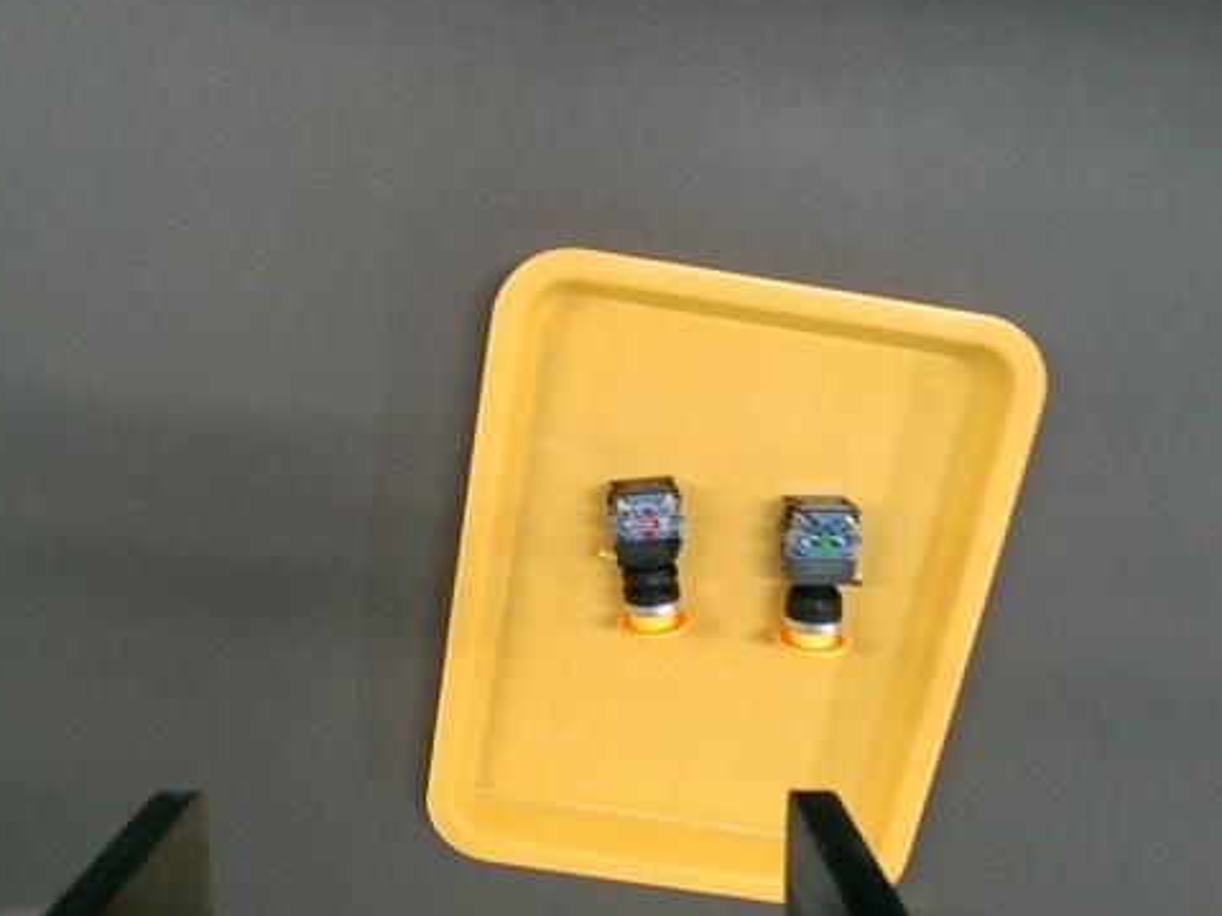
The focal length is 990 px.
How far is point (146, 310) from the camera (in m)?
0.494
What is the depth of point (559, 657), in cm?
53.6
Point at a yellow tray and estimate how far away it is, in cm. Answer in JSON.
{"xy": [605, 753], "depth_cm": 55.2}
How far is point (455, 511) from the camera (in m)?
0.518
